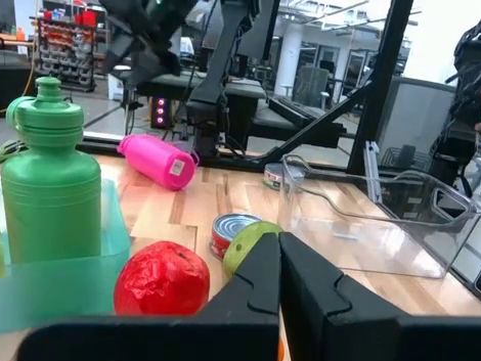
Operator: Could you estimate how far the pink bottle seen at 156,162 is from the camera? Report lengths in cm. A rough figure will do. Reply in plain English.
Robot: It's about 58cm away.
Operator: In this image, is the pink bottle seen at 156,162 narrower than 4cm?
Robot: Nope.
